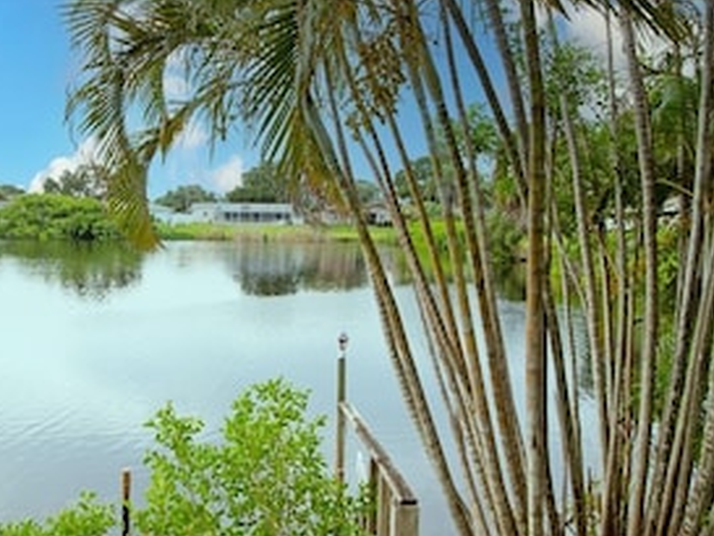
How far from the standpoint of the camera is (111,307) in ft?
66.5

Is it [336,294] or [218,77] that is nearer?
[218,77]

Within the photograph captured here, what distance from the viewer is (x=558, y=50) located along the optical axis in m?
4.48

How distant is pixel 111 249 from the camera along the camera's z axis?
4046 centimetres

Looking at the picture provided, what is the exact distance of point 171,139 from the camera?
4.09 meters

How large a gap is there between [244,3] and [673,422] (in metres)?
2.51

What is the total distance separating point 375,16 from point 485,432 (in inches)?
70.6

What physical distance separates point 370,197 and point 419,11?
132 cm

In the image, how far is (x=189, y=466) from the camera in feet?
17.2

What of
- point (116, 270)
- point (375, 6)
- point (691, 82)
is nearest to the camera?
point (375, 6)

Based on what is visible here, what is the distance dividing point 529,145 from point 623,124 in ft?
6.24

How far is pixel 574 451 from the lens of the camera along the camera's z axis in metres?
4.28

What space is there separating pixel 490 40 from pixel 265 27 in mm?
998

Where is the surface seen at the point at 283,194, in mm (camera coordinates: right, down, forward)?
(-333, -325, 3726)

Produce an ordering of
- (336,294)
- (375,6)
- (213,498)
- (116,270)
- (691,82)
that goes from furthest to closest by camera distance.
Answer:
(116,270), (336,294), (213,498), (691,82), (375,6)

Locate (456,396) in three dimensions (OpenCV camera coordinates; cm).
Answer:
(43, 57, 390)

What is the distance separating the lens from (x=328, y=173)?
3.73 metres

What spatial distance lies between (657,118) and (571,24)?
679 millimetres

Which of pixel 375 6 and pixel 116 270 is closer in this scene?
pixel 375 6

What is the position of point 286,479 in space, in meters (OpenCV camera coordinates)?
(-0.46, 1.33, 5.37)

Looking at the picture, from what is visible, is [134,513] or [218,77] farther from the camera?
[134,513]

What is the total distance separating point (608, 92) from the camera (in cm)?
478

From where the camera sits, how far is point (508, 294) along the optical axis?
22504 millimetres
